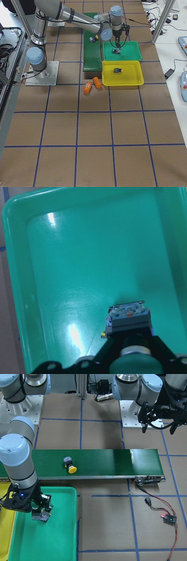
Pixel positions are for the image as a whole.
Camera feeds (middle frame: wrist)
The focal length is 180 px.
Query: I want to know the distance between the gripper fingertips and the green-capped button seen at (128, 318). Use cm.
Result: The gap is 2.6 centimetres.
